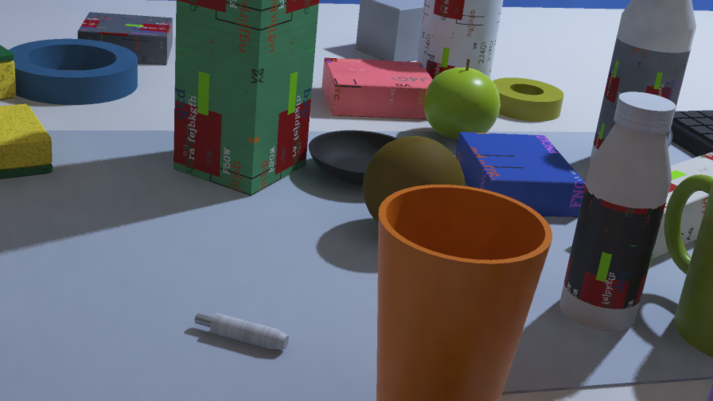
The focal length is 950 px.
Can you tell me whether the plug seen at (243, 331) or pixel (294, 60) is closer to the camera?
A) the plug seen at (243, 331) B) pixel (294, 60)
A
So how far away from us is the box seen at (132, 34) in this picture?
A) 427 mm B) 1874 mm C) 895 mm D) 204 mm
C
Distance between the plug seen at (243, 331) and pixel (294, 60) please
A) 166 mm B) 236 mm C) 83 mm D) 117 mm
B
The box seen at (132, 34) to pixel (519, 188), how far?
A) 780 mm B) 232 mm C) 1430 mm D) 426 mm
D
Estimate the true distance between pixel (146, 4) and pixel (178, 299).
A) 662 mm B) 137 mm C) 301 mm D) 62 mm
A
